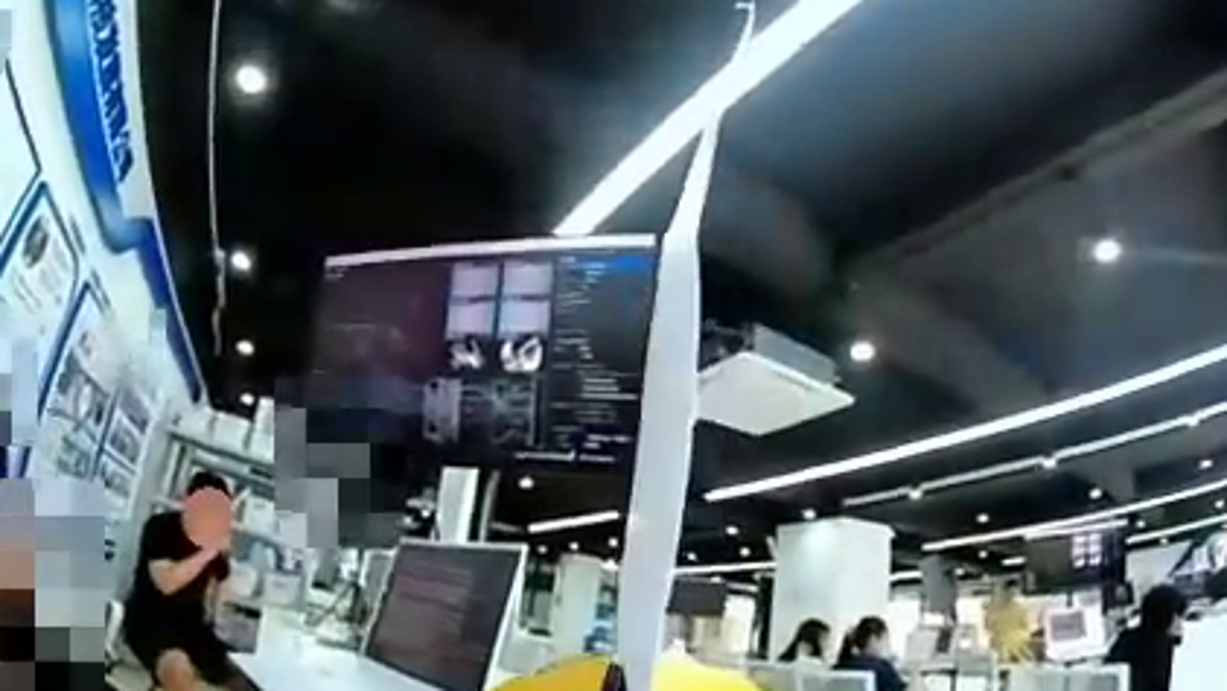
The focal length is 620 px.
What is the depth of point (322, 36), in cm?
204.8
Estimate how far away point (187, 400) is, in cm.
424.8
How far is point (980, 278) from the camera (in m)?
2.771
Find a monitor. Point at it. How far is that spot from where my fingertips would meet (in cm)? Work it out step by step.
Where the fingertips would meet: pixel (671, 632), depth: about 12.8 cm
Monitor: pixel (485, 351), depth: about 90.3 cm
Ahead = object depth - fingertip depth = 90.3 - 12.8 = 77.5 cm
Right of the fingertips: about -21.3 cm
Down from the fingertips: about -10.1 cm
Total distance = sqrt(ahead^2 + right^2 + down^2) = sqrt(77.5^2 + (-21.3)^2 + (-10.1)^2) = 81.0 cm
